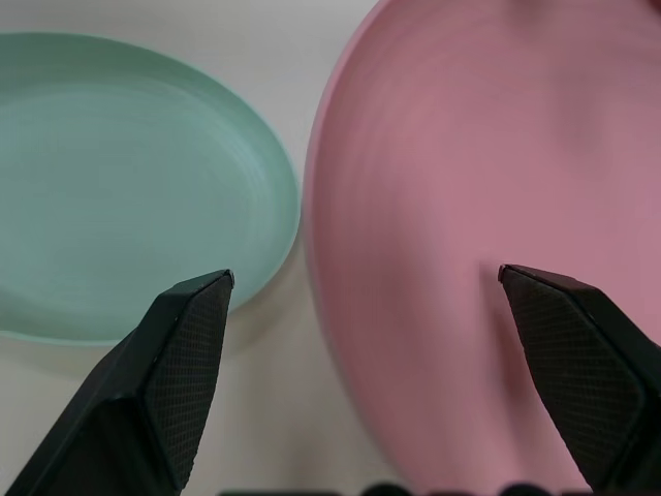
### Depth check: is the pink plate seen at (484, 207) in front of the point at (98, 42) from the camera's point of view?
yes

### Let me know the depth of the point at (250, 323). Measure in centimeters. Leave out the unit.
19.9

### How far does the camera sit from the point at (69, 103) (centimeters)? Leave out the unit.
21.3

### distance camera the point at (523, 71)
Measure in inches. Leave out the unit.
5.2

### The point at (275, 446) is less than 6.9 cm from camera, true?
no

